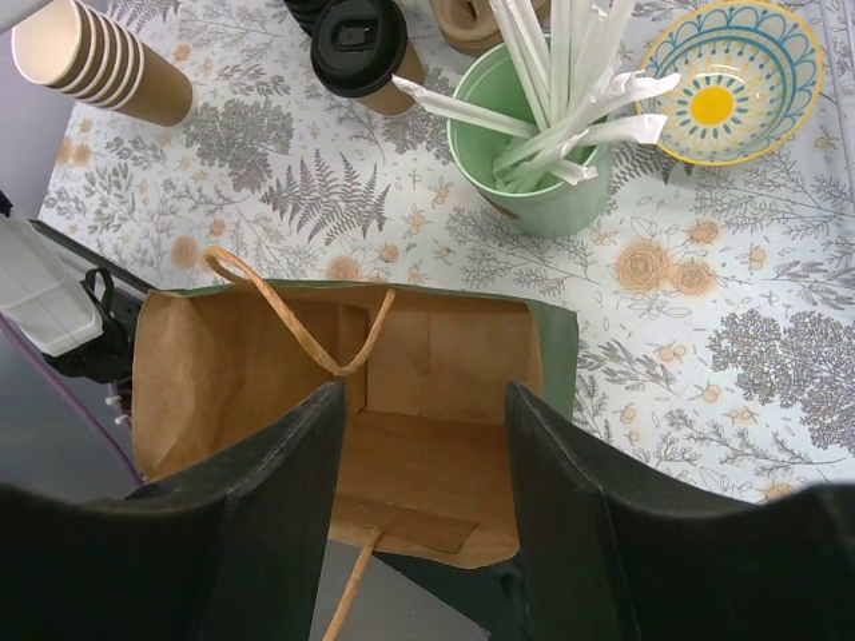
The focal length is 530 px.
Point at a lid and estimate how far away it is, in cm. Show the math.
Location: (361, 34)
Endpoints: (311, 48), (405, 48)
Span in pixels = 405 - 311 = 94 px
Physical span ≈ 8.2 cm
Distance = focal length × physical span / span in pixels = 530 × 8.2 / 94 = 46.2 cm
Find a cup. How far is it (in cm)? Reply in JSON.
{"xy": [559, 210], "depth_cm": 37.3}
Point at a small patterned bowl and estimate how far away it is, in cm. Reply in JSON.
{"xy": [746, 59], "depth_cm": 41.0}
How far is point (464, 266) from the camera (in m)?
0.506
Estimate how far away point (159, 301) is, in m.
0.286
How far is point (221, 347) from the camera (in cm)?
33.1
